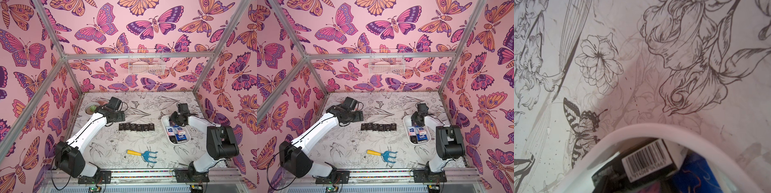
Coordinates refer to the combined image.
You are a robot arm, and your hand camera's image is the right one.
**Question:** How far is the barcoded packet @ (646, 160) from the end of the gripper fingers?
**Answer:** 2.0cm

